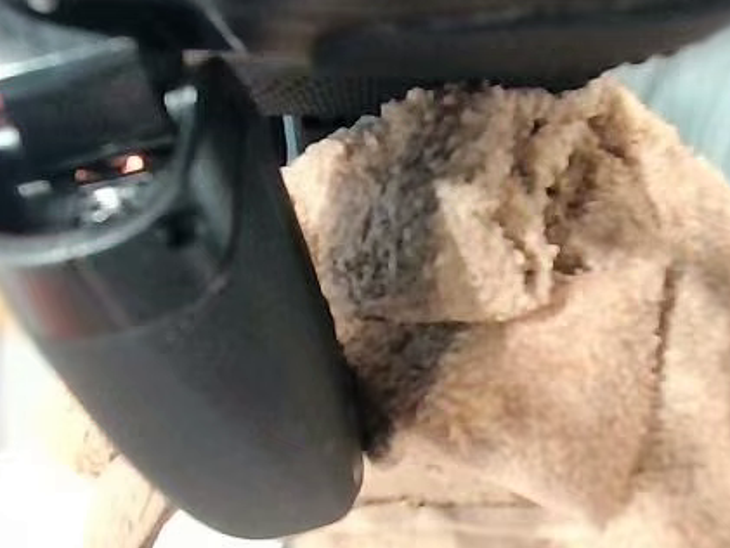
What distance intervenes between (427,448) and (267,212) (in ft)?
0.14

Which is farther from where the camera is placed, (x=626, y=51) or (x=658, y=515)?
(x=658, y=515)

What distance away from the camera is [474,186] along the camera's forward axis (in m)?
0.07

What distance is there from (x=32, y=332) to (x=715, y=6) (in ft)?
0.27

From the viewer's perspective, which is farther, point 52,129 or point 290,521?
point 290,521

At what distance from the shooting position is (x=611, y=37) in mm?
59

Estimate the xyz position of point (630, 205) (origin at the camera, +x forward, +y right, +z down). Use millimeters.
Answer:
(82, 41, -11)

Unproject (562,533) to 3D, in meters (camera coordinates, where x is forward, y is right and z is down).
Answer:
(0.100, 0.037, 0.049)

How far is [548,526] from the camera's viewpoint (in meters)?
0.10

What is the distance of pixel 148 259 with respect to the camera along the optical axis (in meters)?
0.05

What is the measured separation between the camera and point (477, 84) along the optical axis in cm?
7.0

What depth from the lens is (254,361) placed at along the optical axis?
6.7 centimetres

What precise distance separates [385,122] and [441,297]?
0.087ft

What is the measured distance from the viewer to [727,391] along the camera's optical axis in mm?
93

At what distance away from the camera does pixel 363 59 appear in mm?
63

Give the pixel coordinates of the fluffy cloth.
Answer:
[623, 399]
